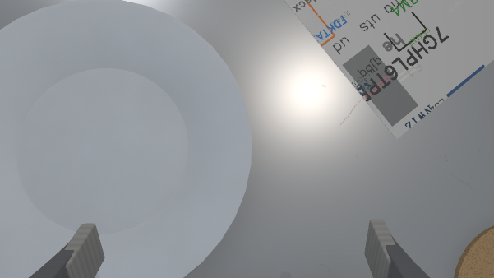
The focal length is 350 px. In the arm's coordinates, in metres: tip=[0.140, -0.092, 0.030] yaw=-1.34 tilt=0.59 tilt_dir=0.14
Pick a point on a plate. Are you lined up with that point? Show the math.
Plate: at (117, 145)
Going straight down, the gripper lands at: (236, 217)
Offset right in the picture ≈ -0.072 m
Offset up in the picture ≈ 0.045 m
Picture right, in the arm's axes = (cos(yaw), sin(yaw)) = (cos(-1.34), sin(-1.34)) = (0.229, -0.973)
Picture up, in the arm's axes = (-sin(yaw), cos(yaw)) = (0.973, 0.229)
Move = offset right × picture right + offset up × picture up = -0.072 × (0.229, -0.973) + 0.045 × (0.973, 0.229) = (0.027, 0.080) m
Target = tip + move = (0.140, -0.092) + (0.027, 0.080) = (0.167, -0.012) m
Distance to move = √(0.027² + 0.080²) = 0.084 m
Lined up (within 0.02 m)? 0.084 ≥ 0.02, so no
